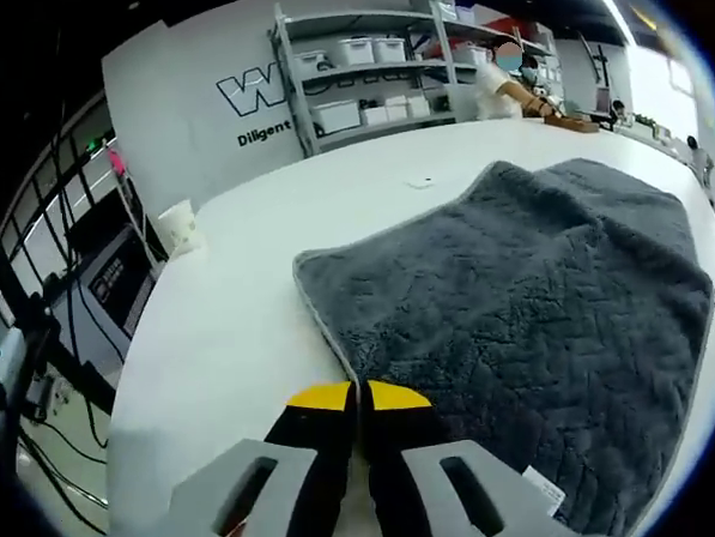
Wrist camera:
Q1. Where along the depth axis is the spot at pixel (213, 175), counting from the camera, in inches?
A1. approximately 80.5 inches

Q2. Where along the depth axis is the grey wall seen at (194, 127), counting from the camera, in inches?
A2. approximately 68.3 inches

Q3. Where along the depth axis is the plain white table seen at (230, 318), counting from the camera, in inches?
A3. approximately 8.5 inches

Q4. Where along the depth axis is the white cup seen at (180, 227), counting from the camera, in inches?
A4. approximately 14.5 inches

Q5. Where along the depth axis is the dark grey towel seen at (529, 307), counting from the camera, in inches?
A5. approximately 4.8 inches

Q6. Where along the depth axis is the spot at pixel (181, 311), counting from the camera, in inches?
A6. approximately 9.7 inches

